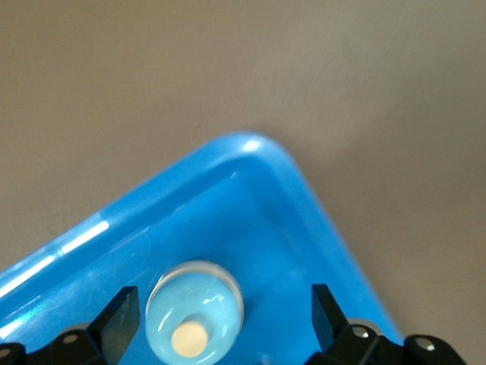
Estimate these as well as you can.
The in-plane displacement between the gripper axis and the light-blue bell seen at (x=193, y=307) amounts to 1.8 centimeters to the left and 0.9 centimeters down.
The light-blue bell seen at (x=193, y=307) sits 16.4 centimeters from the camera.
